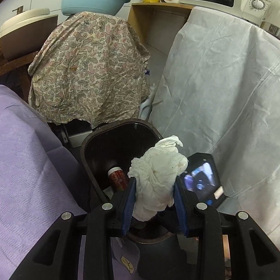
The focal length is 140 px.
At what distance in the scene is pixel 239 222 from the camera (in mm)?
51

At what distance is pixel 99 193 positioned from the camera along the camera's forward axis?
10.08 inches

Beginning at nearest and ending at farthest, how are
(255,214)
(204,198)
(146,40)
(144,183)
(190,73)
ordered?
(144,183) → (204,198) → (255,214) → (190,73) → (146,40)

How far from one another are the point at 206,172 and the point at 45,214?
0.680 feet

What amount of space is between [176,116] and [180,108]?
0.030 m

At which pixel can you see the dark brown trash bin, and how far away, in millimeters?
(118, 131), 385 millimeters

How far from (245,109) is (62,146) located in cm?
38.3

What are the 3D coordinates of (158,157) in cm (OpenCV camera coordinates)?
(1.6, 1.6, 12.4)

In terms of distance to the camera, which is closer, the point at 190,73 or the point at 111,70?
the point at 190,73

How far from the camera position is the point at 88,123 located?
74.8 cm

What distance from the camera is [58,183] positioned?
4.85 inches

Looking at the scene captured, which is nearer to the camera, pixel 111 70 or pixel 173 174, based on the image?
pixel 173 174

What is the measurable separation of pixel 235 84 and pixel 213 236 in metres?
0.335

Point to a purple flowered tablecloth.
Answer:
[13,174]

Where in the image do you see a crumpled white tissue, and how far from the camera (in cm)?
(158, 174), 11.6 cm

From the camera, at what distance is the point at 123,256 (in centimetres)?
16.3

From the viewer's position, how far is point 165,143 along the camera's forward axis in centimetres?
14.2

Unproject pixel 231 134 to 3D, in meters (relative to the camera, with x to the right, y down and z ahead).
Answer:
(0.227, -0.015, 0.293)

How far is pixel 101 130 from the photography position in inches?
13.85

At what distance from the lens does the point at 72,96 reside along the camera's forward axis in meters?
0.562

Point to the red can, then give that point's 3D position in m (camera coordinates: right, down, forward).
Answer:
(118, 176), at (-0.081, 0.132, 0.491)

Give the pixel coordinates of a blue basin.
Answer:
(93, 1)

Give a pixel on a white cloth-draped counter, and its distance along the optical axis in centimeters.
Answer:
[245, 105], 23.9 centimeters
